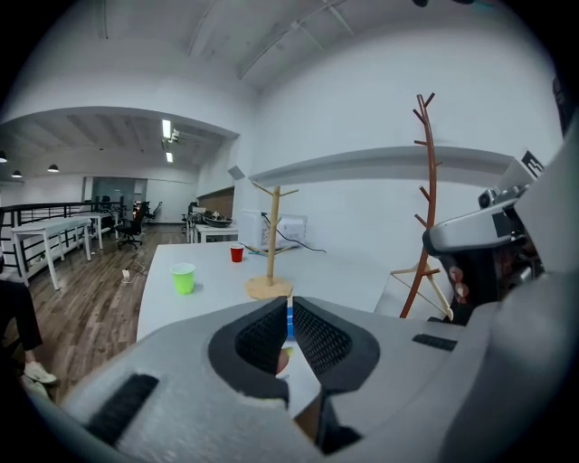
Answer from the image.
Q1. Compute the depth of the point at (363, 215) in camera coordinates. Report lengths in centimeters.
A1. The point at (363, 215) sits about 91.0 cm away.

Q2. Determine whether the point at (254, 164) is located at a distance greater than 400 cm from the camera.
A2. nope

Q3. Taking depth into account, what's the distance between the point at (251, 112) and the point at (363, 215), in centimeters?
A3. It's about 223.5 cm.

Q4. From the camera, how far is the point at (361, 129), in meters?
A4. I'd estimate 0.755 m.

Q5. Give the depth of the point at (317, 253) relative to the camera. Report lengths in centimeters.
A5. It's roughly 94.5 cm from the lens.

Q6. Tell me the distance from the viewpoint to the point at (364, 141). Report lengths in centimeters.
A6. About 75.2 cm from the camera.

